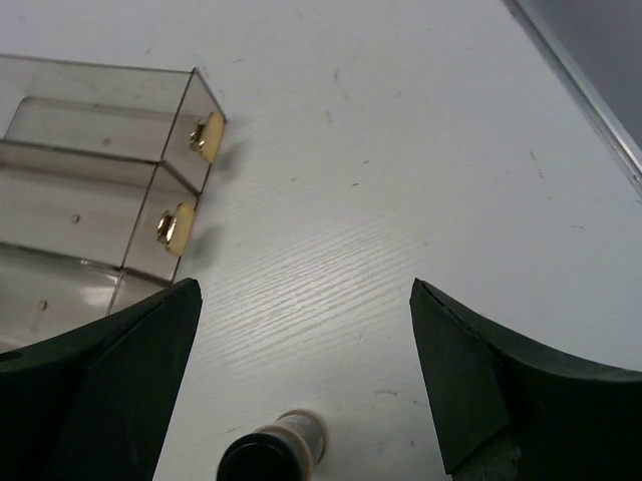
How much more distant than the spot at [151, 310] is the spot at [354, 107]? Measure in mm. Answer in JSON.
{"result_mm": 233}

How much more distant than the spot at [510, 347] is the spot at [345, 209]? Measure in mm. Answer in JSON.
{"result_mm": 232}

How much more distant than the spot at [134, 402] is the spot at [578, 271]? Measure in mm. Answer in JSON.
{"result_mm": 183}

